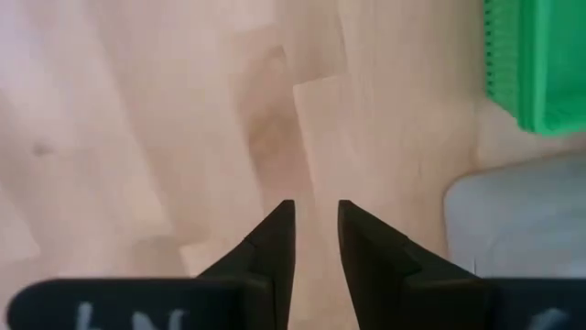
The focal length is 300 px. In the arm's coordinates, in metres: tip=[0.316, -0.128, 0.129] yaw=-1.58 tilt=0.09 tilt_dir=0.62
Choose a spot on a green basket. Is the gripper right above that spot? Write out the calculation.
Green basket: at (554, 86)
Spot straight below the gripper: (316, 139)
Gap right in the image ≈ 0.175 m
Gap up in the image ≈ 0.045 m
Image right, in the arm's axes = (cos(yaw), sin(yaw)) = (cos(-1.58), sin(-1.58)) = (-0.009, -1.000)
Image up, in the arm's axes = (-sin(yaw), cos(yaw)) = (1.000, -0.009)
Move = gap right · image right + gap up · image up = 0.175 · (-0.009, -1.000) + 0.045 · (1.000, -0.009) = (0.043, -0.175) m
Target = tip + move = (0.316, -0.128) + (0.043, -0.175) = (0.359, -0.303) m
Length of the move = √(0.043² + (-0.175)²) = 0.180 m
Lined up (within 0.02 m)? 0.180 ≥ 0.02, so no
